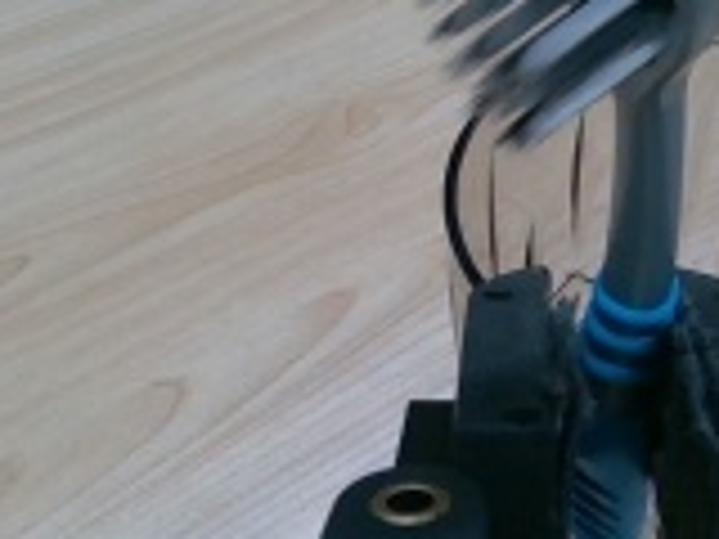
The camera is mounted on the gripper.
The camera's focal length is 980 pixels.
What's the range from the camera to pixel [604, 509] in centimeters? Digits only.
10.7

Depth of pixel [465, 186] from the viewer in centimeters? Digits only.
15.3

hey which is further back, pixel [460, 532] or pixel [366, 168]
pixel [366, 168]

